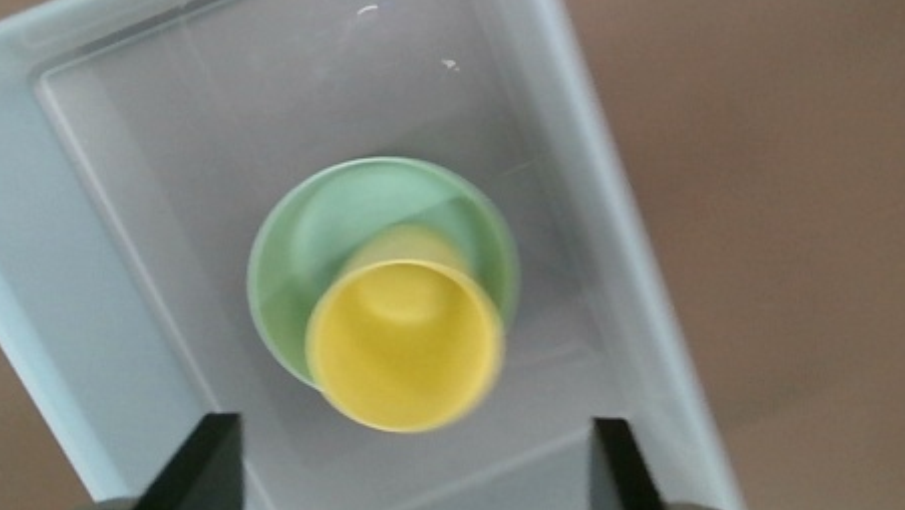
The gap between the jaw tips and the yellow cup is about 19.5 centimeters.
